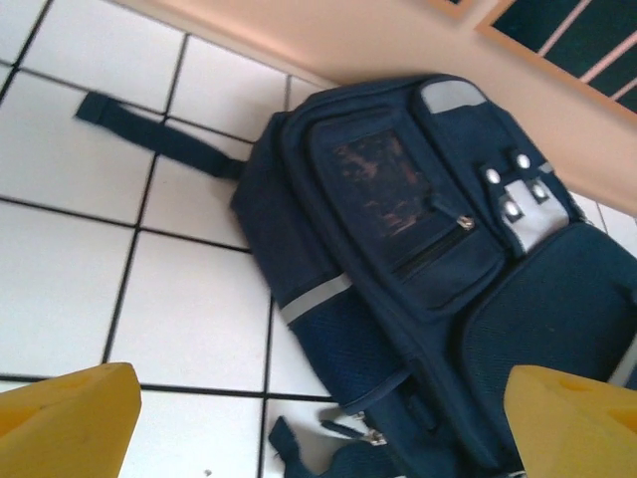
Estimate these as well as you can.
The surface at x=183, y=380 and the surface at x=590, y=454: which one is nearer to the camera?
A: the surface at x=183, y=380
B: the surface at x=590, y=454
B

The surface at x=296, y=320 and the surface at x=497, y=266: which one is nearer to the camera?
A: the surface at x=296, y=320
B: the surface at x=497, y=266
A

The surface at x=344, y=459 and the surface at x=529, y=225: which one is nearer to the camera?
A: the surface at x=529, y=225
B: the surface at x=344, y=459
B

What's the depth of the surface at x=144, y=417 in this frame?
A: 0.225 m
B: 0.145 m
A

